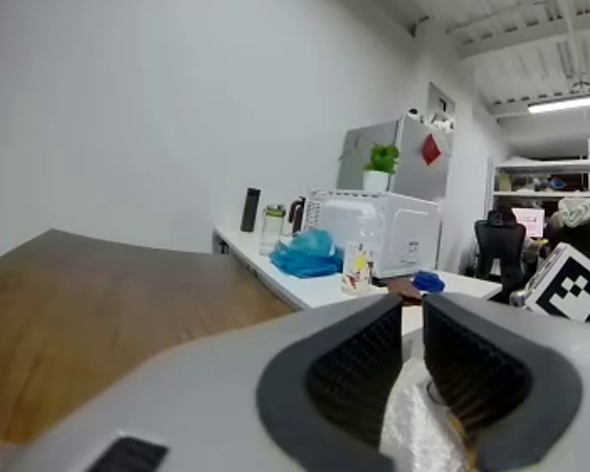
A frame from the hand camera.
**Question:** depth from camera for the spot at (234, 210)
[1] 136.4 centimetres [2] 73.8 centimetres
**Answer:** [1] 136.4 centimetres

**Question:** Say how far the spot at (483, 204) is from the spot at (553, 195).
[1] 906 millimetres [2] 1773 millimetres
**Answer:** [1] 906 millimetres

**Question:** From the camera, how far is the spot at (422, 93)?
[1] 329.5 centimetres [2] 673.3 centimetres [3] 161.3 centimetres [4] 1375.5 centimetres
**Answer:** [3] 161.3 centimetres

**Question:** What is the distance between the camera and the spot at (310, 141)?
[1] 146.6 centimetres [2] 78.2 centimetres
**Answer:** [1] 146.6 centimetres

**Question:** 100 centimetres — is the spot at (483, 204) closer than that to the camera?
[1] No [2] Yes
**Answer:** [1] No

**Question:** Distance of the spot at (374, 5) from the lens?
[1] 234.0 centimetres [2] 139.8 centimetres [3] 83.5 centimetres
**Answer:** [2] 139.8 centimetres

